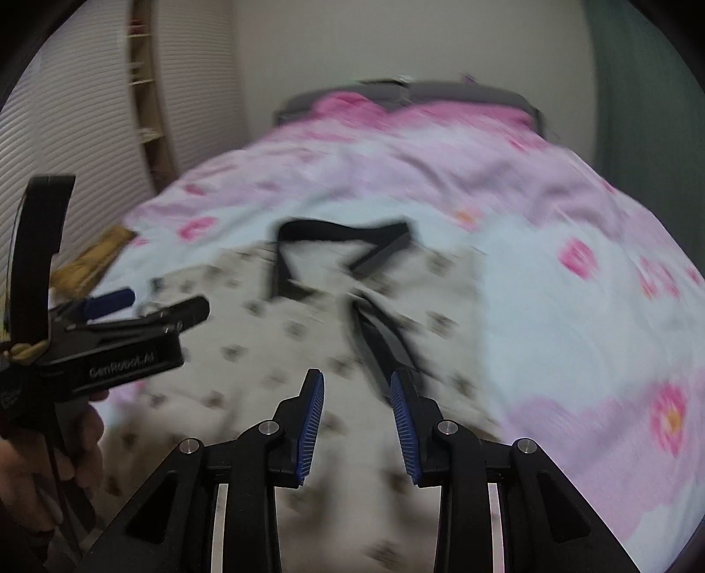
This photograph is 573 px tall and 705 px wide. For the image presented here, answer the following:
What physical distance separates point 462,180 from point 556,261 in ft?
0.566

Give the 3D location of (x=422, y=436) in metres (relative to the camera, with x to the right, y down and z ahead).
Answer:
(0.020, 0.039, 0.073)

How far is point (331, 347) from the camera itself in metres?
0.230

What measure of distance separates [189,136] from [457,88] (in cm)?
182.7

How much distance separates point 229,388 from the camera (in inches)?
8.78

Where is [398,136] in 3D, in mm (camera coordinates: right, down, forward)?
(77, -308, 427)

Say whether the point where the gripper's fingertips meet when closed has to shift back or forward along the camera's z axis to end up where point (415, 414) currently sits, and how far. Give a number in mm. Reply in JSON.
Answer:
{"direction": "back", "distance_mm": 45}

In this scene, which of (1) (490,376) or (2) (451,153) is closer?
(1) (490,376)

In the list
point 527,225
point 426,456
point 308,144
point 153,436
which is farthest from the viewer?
point 308,144

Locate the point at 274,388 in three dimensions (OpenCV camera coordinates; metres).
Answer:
(-0.068, 0.070, 0.213)

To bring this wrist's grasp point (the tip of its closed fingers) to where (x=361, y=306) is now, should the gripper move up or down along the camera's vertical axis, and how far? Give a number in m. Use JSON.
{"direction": "up", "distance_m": 0.034}

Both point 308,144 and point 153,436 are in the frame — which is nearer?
point 153,436

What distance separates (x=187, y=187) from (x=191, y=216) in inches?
6.80

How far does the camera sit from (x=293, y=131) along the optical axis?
0.932 metres

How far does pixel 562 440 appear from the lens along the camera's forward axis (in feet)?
0.469

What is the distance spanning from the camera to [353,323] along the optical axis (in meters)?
0.240

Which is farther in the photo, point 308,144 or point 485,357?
point 308,144

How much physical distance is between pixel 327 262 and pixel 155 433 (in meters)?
0.255

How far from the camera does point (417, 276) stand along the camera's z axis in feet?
0.831

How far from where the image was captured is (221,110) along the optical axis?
1.548 m

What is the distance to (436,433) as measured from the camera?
2.82 inches

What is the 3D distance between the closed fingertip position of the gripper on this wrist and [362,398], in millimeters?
73

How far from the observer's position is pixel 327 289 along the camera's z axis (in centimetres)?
27.5

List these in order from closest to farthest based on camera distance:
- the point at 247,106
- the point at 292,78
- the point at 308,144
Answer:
the point at 308,144 < the point at 292,78 < the point at 247,106

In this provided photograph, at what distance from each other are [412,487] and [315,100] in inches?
81.17

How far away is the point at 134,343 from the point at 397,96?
6.349 ft

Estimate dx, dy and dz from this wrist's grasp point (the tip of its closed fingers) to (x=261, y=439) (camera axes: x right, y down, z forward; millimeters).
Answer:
(-29, 3, -61)
